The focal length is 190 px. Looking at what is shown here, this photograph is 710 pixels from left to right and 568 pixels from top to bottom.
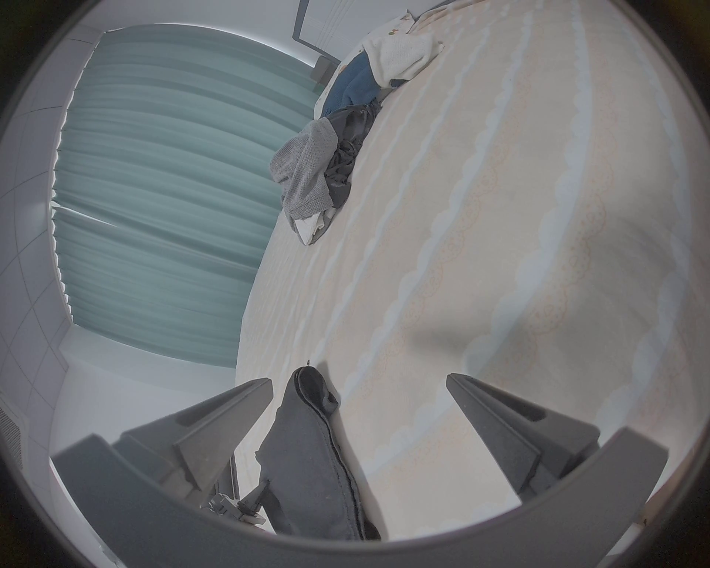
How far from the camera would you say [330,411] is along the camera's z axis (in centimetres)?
18.4

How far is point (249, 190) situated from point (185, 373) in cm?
232.6

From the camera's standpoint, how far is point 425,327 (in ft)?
0.431

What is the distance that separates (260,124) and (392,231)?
1554mm

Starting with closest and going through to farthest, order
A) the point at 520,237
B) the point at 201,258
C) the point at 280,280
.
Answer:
the point at 520,237 → the point at 280,280 → the point at 201,258

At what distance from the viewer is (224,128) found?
0.946 m

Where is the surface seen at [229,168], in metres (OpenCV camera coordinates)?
(-0.926, -0.860, 1.125)

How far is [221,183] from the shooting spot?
3.818ft

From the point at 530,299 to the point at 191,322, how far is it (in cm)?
247.3

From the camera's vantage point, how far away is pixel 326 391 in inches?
7.72

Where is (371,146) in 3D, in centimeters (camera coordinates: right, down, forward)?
(3.0, -24.1, 28.9)

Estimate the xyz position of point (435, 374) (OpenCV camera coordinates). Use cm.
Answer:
(5.3, 5.9, 11.4)

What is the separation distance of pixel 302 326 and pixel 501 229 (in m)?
0.300

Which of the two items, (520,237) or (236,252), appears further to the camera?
(236,252)

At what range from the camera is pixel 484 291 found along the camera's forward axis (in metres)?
0.102

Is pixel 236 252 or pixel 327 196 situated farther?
pixel 236 252

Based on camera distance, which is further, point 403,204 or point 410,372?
point 403,204

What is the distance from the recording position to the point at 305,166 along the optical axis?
0.284 metres

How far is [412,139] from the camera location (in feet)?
0.647

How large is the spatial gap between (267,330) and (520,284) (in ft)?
1.971

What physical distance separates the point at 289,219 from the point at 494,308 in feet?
1.488

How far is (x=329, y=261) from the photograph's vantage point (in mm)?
293

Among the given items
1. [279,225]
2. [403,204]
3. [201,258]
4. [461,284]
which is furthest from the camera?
[201,258]
